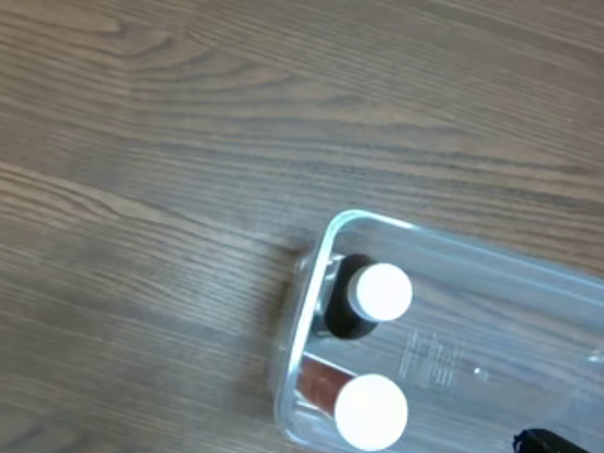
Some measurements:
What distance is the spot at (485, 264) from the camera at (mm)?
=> 459 mm
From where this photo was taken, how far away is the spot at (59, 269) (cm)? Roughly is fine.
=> 39 cm
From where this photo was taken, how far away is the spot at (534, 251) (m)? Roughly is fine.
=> 0.47 m
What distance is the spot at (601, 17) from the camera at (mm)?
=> 514 mm
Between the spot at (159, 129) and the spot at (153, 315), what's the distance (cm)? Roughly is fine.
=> 13 cm
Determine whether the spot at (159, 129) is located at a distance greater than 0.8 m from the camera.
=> no
